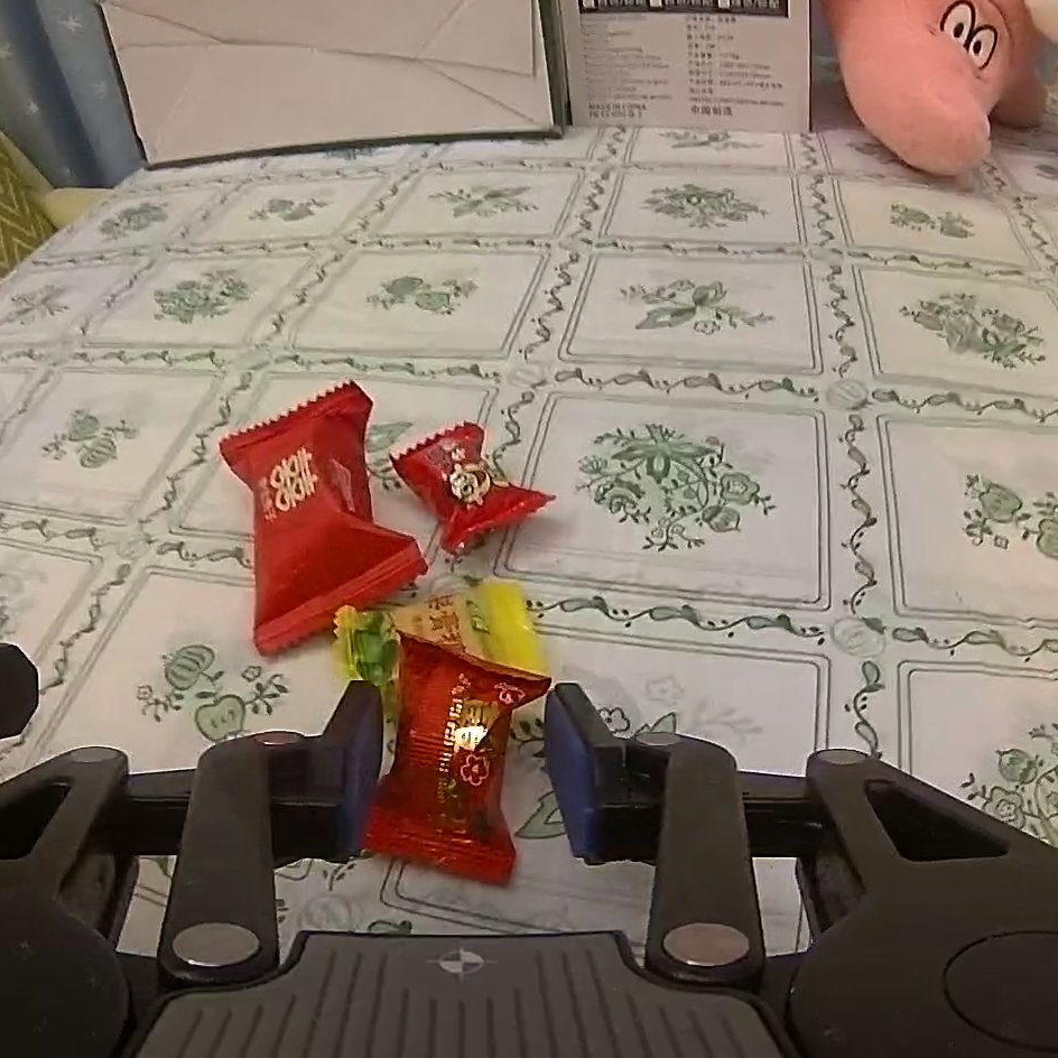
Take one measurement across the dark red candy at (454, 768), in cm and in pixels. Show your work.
Physical size: about 4.3 cm
Endpoints: (435, 870), (475, 658)
Size in the image = sqrt((475 - 435)^2 + (870 - 658)^2) = 216 px
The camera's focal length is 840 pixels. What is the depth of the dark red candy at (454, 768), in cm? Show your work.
Depth = focal length * physical size / size in the image = 840 * 4.3 / 216 = 16.7 cm
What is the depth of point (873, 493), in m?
0.206
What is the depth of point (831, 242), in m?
0.298
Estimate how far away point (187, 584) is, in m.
0.224
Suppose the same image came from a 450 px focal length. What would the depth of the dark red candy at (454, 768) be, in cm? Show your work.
Depth = focal length * physical size / size in the image = 450 * 4.3 / 216 = 9.0 cm
